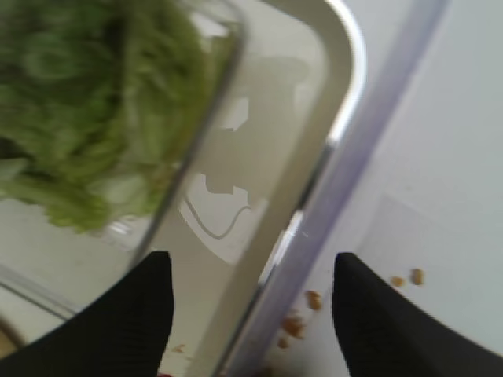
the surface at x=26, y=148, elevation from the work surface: 2 cm.
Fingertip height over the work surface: 7 cm.
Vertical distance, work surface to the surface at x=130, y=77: 3 cm.
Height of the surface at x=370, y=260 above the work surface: 0 cm.
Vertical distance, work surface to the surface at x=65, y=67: 3 cm.
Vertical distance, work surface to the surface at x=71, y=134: 2 cm.
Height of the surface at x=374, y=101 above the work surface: 0 cm.
